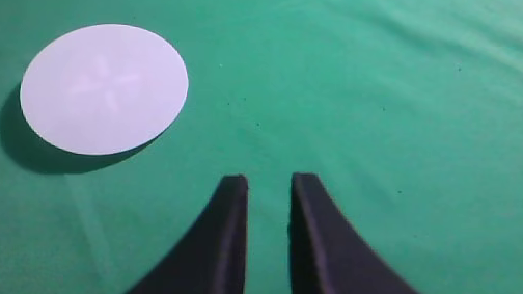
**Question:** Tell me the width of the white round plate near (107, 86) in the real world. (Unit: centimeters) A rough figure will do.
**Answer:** Approximately 12cm

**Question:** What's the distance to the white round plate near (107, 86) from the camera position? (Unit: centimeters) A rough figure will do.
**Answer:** Approximately 38cm

